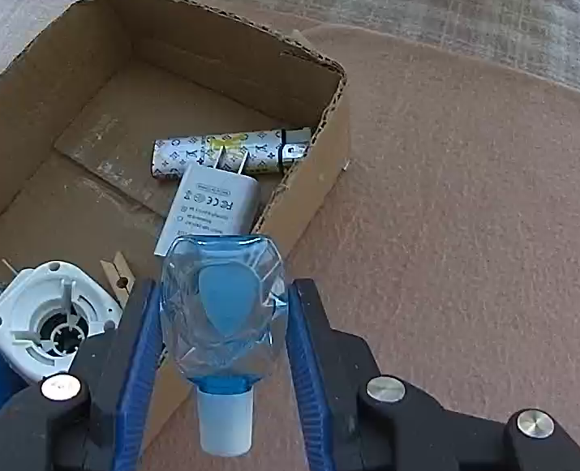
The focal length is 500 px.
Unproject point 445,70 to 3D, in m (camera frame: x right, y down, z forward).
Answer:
(0.092, -0.092, 0.270)

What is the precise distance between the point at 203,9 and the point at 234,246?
0.159m

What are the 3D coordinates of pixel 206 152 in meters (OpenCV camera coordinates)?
(-0.041, -0.041, 0.244)

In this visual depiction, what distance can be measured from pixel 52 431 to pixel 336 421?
4.5 cm

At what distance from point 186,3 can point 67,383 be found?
0.204 meters

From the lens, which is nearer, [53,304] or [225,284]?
[225,284]

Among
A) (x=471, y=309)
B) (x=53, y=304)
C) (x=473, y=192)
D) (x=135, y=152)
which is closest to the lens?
(x=53, y=304)

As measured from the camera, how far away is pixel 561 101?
0.253 meters

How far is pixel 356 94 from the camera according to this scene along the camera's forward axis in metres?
0.270

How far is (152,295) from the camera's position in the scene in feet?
0.360

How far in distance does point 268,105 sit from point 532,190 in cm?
14.6

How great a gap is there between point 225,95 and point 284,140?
5.5 centimetres

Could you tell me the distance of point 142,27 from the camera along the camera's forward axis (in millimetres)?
267

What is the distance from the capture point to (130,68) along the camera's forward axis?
29.0 centimetres

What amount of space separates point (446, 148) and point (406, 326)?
0.095 meters

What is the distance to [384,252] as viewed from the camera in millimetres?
234

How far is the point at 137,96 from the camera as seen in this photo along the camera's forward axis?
0.280 metres

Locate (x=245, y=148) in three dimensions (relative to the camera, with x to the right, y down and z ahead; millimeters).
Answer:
(-22, -42, 243)

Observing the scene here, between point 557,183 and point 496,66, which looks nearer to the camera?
point 557,183

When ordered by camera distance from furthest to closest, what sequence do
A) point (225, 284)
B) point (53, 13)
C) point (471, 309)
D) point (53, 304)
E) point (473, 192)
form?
point (53, 13), point (473, 192), point (471, 309), point (53, 304), point (225, 284)

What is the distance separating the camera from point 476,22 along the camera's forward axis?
0.931 feet

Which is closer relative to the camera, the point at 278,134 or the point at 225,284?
the point at 225,284

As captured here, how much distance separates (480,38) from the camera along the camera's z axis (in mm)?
279
